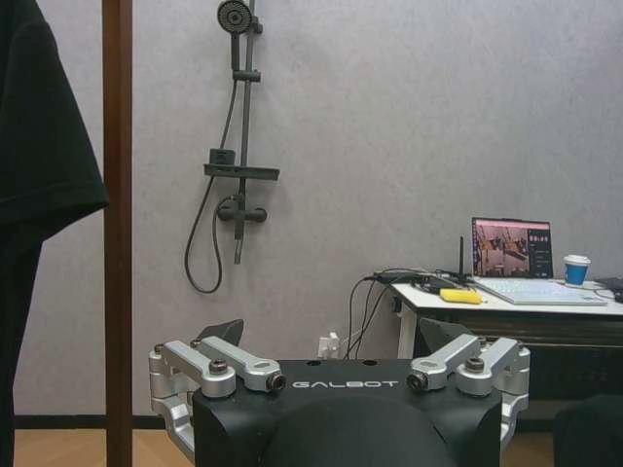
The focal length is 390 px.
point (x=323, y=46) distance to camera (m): 1.5
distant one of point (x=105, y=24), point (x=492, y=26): point (x=492, y=26)
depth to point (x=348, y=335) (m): 1.6
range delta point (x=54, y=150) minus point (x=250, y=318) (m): -1.3
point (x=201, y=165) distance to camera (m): 1.5
